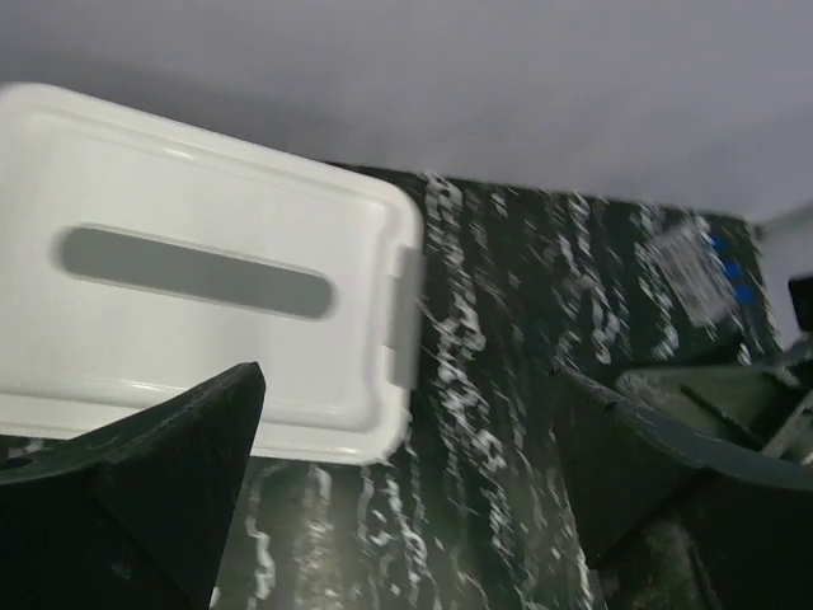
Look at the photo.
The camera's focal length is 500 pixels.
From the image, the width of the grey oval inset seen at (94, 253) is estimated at 3.1 cm.
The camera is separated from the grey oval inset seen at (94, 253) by 29.7 cm.
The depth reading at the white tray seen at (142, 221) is 31.2 cm.
